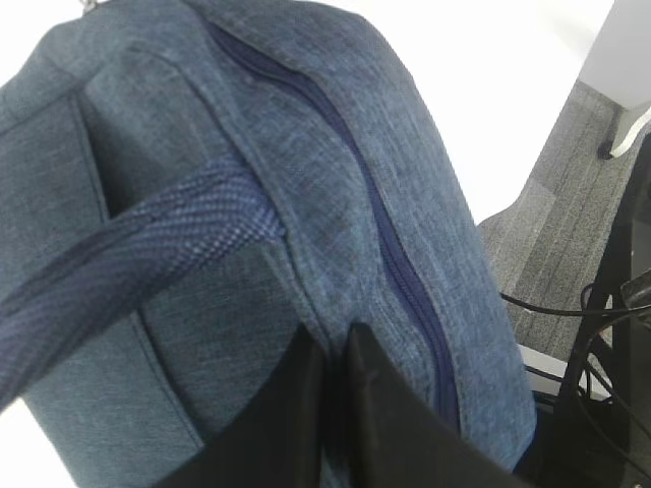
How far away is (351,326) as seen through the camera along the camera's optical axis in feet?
0.35

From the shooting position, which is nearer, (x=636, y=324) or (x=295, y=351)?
(x=295, y=351)

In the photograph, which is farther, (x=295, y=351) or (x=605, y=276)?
(x=605, y=276)

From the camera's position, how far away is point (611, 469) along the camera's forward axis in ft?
1.68

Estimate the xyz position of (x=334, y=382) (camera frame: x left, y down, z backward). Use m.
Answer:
(-0.001, 0.030, -0.098)

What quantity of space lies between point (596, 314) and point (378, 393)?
509mm

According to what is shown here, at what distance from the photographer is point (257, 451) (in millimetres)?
68

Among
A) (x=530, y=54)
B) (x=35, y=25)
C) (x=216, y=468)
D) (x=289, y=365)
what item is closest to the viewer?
(x=216, y=468)

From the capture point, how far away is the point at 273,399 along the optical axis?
8.5cm

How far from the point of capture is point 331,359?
9.9 centimetres

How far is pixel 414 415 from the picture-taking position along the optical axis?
81 millimetres

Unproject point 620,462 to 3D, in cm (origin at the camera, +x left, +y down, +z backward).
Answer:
(-29.6, 23.7, -51.0)

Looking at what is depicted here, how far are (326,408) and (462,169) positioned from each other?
0.35 meters

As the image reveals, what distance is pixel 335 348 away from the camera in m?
0.10

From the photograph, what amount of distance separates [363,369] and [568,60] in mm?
449

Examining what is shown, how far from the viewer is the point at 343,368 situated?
9.8 cm
